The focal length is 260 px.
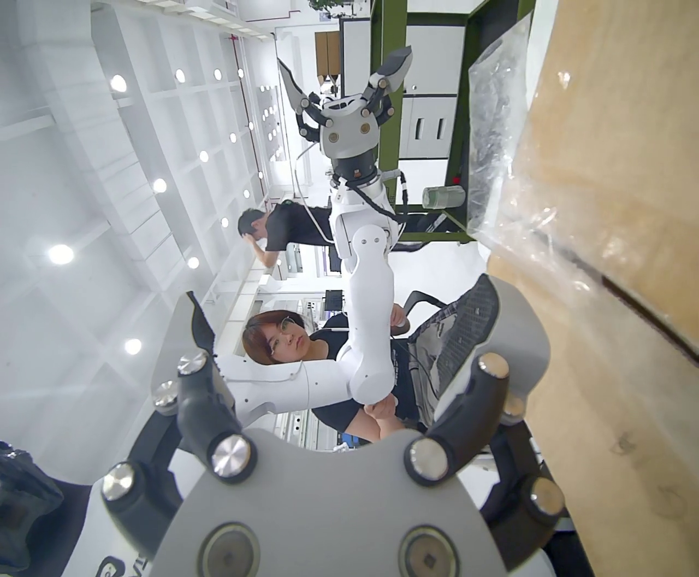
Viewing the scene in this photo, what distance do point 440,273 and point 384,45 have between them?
1.99 metres

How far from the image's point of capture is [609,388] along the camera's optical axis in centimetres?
10.5

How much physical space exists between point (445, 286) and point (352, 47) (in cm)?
178.7

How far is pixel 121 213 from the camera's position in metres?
3.96

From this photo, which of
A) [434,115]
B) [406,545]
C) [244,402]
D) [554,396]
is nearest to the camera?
[406,545]

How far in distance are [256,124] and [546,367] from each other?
7.58 meters

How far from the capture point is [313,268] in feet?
19.70

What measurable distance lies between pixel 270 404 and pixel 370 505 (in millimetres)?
468

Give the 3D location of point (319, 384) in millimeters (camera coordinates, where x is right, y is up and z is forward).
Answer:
(-36, -204, 492)

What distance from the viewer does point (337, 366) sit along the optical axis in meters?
0.53

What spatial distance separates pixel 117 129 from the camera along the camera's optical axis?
3826mm

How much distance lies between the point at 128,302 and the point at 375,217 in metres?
5.06

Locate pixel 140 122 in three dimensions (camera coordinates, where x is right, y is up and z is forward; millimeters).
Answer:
(-3162, 2487, 4001)

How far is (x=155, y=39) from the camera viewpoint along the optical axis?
4.08 meters

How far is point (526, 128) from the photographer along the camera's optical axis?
0.14m

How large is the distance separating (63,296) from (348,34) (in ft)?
13.69

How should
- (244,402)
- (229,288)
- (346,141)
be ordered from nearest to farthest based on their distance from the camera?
(346,141), (244,402), (229,288)

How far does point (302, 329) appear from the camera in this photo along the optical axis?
2.763ft

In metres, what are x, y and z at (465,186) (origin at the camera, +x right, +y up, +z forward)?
(0.471, 0.336, 0.934)

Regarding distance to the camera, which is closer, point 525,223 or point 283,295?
point 525,223

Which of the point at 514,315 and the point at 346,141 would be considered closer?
the point at 514,315

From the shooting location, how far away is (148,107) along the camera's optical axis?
3949 mm

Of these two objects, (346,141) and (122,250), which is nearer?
(346,141)
